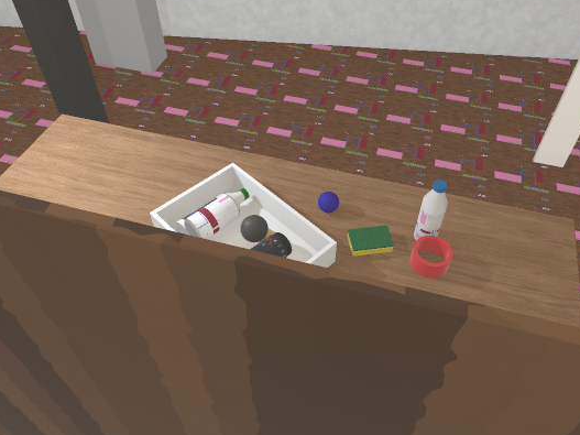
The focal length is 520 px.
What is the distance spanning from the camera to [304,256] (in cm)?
126.9

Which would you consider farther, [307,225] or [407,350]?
[307,225]

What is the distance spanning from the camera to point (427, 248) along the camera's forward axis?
1.274 metres

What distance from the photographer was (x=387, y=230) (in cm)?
128.9

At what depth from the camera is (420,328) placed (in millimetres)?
548

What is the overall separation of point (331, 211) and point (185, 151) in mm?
490

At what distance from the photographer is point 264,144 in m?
2.941

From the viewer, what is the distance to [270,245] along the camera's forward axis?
118.2 centimetres

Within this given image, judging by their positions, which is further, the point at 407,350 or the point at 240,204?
the point at 240,204

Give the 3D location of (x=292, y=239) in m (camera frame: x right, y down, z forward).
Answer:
(0.006, 0.055, 1.304)

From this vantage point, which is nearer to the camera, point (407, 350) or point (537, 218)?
point (407, 350)

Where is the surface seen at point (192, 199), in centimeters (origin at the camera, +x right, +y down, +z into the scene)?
(-25.1, -4.5, 133.9)

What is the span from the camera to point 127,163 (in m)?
1.497

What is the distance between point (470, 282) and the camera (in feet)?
3.988

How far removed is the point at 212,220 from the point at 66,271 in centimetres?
53.6

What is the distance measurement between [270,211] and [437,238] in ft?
1.415

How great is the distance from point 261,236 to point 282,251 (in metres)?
0.069
